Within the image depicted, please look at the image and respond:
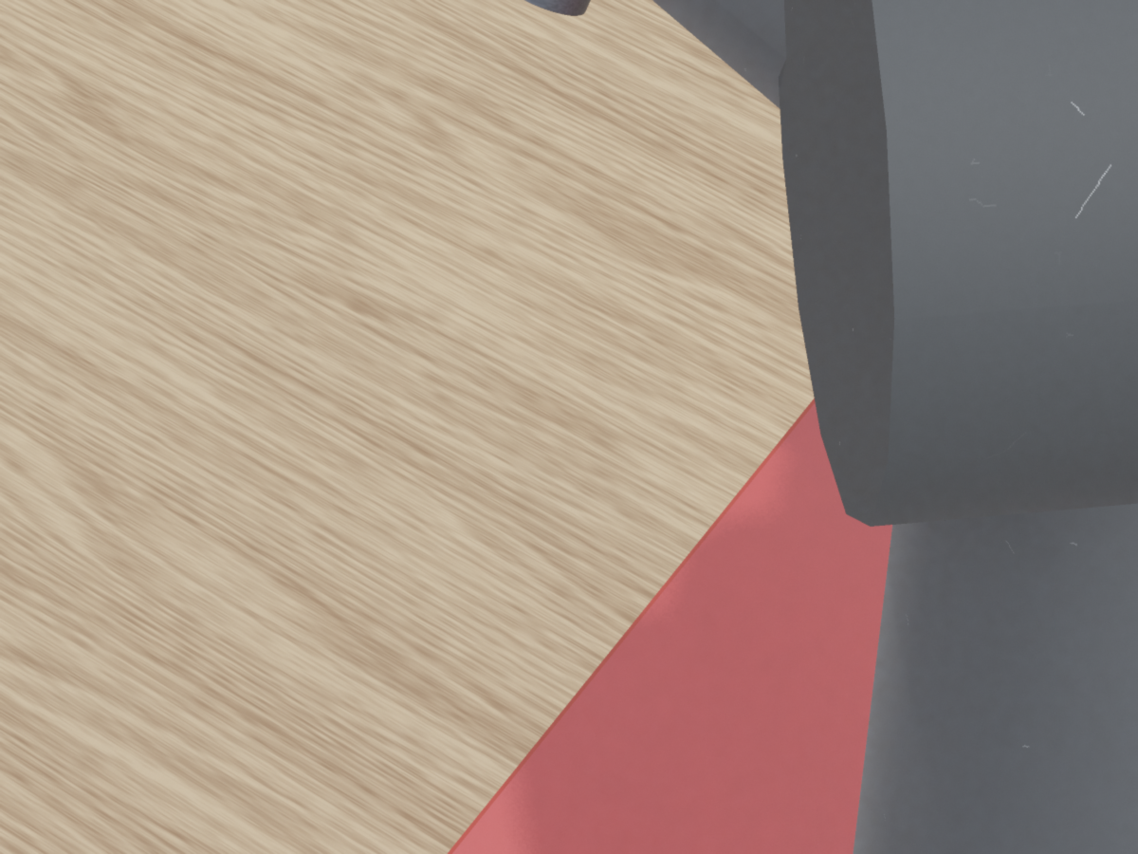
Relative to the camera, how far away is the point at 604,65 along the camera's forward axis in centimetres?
206.6

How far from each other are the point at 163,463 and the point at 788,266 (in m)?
0.37

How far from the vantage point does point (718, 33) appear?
0.54m

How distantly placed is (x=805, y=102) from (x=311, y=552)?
1.39 metres

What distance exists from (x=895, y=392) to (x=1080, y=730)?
11.7 centimetres

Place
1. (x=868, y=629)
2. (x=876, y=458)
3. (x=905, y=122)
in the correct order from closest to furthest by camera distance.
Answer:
1. (x=905, y=122)
2. (x=876, y=458)
3. (x=868, y=629)

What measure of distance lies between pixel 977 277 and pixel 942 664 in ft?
0.44

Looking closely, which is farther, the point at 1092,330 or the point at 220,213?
the point at 220,213

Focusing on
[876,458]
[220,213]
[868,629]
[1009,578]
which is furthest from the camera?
[220,213]

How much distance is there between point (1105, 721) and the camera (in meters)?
0.53

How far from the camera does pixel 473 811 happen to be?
69.45 inches

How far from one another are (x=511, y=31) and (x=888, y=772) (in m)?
1.52

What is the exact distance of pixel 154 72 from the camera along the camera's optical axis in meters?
2.06

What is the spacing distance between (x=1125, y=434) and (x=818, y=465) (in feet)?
2.18

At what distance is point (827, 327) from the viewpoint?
48.6 centimetres

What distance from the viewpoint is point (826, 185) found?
474 mm

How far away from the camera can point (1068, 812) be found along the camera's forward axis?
54.9cm

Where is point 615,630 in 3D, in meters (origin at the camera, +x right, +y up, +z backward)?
(0.025, -0.107, -1.829)

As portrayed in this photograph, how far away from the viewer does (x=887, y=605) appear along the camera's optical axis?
0.57 m

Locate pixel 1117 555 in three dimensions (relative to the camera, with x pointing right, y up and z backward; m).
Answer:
(0.078, -0.018, -0.492)

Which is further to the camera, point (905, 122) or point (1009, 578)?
point (1009, 578)

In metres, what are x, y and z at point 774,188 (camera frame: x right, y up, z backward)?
(0.119, 0.138, -2.008)
